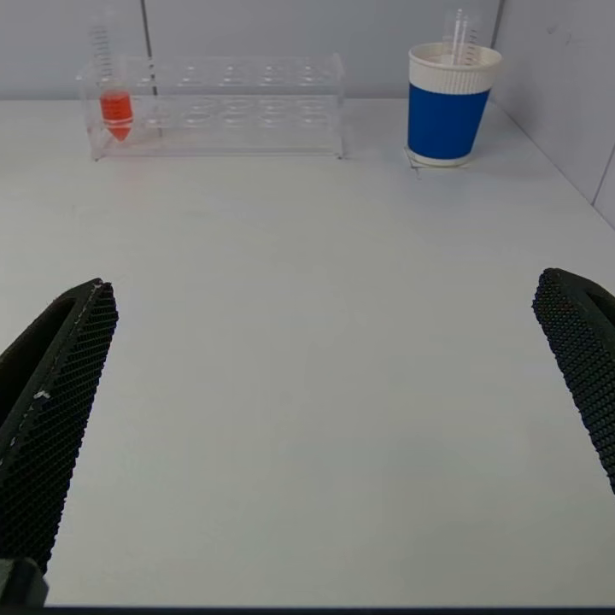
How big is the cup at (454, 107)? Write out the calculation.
True size ≈ 8.7 cm
Edge pixels: (453, 166), (455, 65)
Size in the image = sqrt((455 - 453)^2 + (166 - 65)^2) = 101 px
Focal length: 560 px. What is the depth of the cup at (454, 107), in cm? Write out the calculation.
Depth = focal length * true size / size in the image = 560 * 8.7 / 101 = 48.2 cm
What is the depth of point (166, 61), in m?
0.647
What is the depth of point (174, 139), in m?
0.532
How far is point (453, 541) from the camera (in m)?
0.227
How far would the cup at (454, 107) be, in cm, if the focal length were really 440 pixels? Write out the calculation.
Depth = focal length * true size / size in the image = 440 * 8.7 / 101 = 37.9 cm
